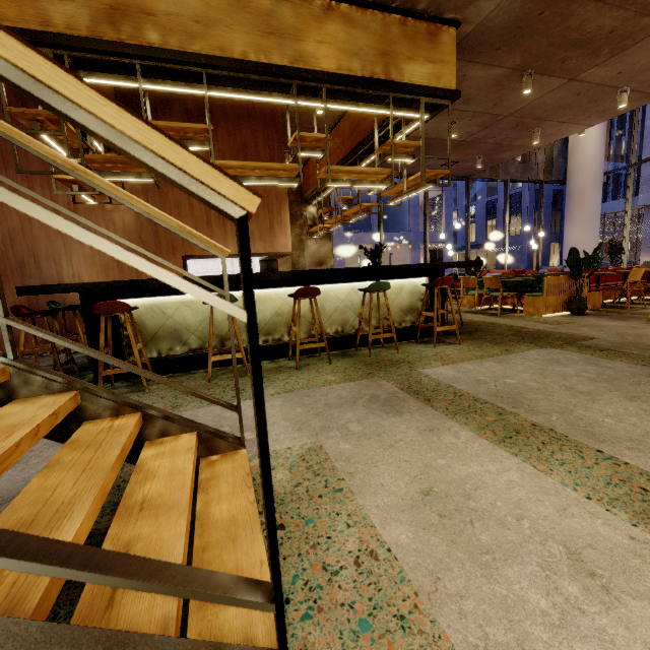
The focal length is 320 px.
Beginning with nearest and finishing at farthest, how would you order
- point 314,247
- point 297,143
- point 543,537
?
point 543,537 → point 297,143 → point 314,247

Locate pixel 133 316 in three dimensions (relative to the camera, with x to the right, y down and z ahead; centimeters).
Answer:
(-236, -11, 401)

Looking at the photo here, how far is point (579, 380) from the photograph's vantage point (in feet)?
10.1

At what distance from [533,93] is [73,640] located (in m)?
9.63

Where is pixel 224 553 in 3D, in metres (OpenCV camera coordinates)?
(-0.36, 0.83, 1.18)

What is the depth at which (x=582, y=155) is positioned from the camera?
13055 millimetres

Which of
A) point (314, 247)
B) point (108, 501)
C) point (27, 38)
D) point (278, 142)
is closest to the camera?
point (108, 501)

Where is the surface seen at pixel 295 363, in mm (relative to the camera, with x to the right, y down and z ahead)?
(-395, 502, 4285)

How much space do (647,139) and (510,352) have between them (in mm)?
40226

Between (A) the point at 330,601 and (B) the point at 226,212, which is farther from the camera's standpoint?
(A) the point at 330,601

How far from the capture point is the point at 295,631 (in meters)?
1.06

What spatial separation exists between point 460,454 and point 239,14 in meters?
5.15

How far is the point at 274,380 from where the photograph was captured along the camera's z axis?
362 cm

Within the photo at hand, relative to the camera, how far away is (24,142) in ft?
4.60

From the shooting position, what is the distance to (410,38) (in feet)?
14.9

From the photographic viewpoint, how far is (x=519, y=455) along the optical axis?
1.94 m

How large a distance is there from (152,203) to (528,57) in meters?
7.15

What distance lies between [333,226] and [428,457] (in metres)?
8.12

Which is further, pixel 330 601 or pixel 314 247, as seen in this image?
pixel 314 247

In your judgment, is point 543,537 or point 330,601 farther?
point 543,537

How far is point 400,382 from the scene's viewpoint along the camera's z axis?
331 centimetres

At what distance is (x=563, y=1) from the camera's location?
4.44m

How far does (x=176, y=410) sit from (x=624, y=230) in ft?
58.1
